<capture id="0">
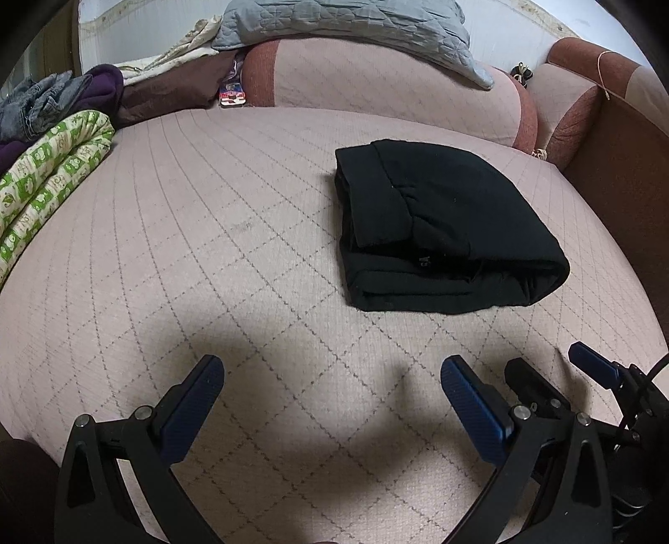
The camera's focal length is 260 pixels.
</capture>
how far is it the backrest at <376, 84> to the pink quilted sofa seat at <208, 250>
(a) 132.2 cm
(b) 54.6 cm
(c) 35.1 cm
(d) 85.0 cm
b
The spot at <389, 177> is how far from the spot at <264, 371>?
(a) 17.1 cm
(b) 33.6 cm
a
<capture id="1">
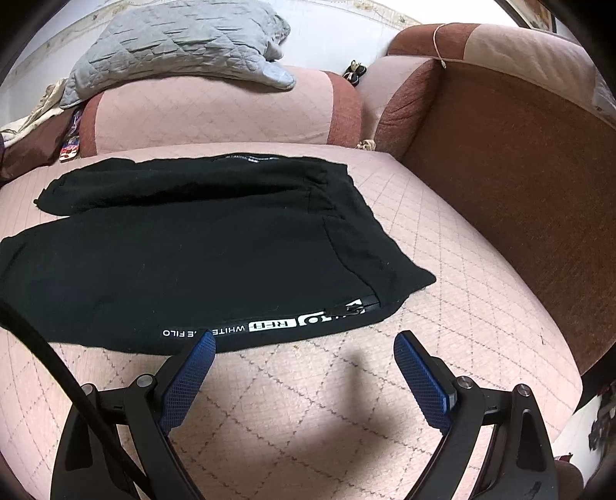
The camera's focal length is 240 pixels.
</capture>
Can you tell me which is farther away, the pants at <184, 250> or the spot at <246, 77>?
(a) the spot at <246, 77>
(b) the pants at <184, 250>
a
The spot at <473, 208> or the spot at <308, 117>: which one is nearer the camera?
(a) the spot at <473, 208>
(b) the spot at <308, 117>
a
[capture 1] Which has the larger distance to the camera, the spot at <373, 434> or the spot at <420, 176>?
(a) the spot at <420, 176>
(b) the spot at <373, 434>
a
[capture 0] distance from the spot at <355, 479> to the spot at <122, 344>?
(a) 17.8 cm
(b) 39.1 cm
a
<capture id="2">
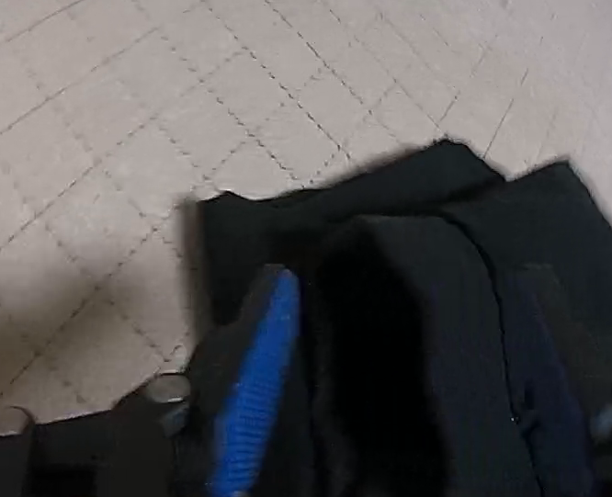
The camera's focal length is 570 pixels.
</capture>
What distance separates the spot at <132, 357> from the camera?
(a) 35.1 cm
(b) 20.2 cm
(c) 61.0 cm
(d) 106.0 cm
b
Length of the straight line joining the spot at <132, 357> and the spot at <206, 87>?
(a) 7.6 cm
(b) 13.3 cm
b
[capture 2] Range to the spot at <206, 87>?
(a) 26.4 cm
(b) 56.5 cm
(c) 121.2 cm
a
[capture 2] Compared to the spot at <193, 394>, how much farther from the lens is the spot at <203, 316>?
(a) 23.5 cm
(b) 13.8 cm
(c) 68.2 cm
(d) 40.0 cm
b
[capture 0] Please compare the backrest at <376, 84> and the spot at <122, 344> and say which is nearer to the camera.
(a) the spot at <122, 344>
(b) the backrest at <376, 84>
a
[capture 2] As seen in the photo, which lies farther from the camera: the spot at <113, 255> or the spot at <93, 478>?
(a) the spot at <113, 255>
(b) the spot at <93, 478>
a
